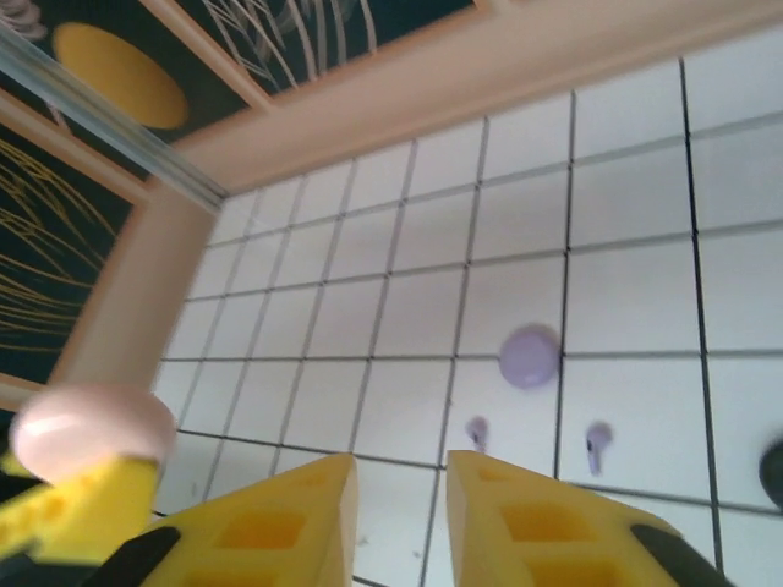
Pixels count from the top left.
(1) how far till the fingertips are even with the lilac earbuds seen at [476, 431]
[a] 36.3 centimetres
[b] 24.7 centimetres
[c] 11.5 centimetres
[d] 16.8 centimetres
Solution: b
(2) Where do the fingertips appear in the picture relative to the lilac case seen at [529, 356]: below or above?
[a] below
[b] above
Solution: a
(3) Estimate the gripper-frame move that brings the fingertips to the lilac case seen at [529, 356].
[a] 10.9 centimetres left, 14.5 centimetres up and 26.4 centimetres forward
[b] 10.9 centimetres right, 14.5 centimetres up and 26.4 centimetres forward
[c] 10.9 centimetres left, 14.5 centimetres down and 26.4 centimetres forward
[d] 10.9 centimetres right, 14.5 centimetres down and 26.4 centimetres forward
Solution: d
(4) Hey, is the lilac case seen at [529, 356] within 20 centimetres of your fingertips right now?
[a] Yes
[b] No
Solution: b
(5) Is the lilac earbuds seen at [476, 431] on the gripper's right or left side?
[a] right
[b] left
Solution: a
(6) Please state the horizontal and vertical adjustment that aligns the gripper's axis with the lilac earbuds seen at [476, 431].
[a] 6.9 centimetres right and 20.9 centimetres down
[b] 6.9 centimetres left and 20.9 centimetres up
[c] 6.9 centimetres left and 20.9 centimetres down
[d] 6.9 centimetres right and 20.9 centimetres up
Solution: a
